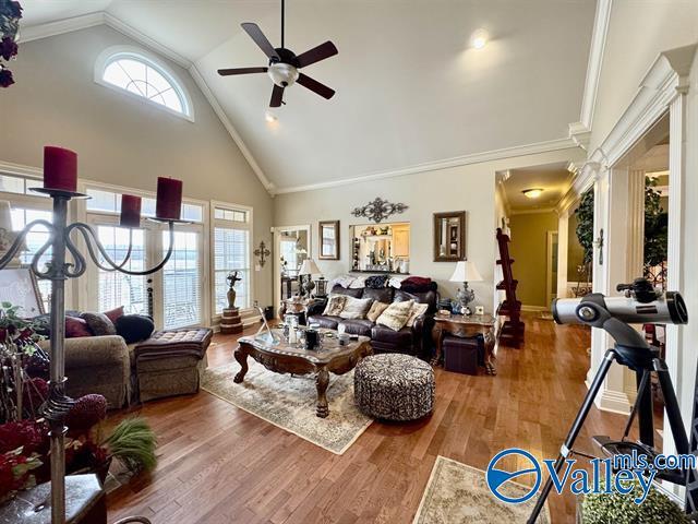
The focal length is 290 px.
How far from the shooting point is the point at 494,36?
3.02m

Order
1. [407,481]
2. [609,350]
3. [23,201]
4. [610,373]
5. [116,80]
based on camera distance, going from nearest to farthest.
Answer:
[609,350] → [407,481] → [610,373] → [23,201] → [116,80]

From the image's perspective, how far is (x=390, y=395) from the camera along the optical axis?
7.84 feet

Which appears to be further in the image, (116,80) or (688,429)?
(116,80)

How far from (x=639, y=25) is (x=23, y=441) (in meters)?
4.31

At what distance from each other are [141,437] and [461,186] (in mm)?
4651

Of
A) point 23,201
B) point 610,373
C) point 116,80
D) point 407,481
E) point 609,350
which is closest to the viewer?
point 609,350

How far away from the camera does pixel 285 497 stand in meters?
1.72

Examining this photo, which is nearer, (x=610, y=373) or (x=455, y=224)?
(x=610, y=373)

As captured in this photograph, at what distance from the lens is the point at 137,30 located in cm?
395

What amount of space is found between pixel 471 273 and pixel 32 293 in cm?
505

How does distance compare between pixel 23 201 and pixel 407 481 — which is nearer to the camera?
pixel 407 481

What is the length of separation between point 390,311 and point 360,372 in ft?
5.17

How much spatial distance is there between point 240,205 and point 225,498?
16.4 feet

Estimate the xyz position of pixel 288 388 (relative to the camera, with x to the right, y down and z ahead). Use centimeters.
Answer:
(-64, 134, 308)

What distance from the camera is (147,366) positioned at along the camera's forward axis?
9.21 ft

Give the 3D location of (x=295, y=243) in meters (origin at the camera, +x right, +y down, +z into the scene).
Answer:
(-1.50, -0.50, 8.06)

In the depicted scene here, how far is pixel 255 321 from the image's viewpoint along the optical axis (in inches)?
236

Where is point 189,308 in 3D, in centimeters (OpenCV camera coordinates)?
(-274, 79, 498)

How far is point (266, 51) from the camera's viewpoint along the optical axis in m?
2.39

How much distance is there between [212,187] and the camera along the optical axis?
206 inches

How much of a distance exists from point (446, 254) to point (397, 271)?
36.1 inches

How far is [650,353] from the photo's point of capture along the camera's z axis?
46.1 inches
